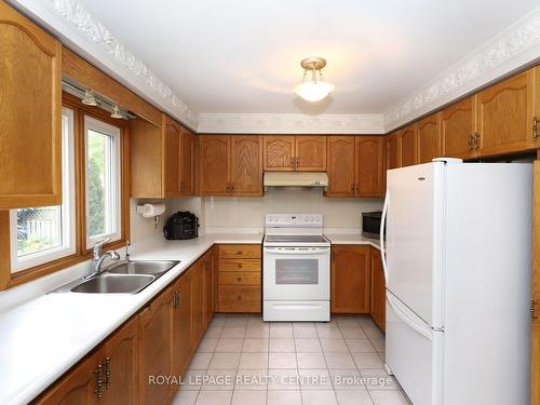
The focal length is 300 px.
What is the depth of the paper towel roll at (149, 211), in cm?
272.7
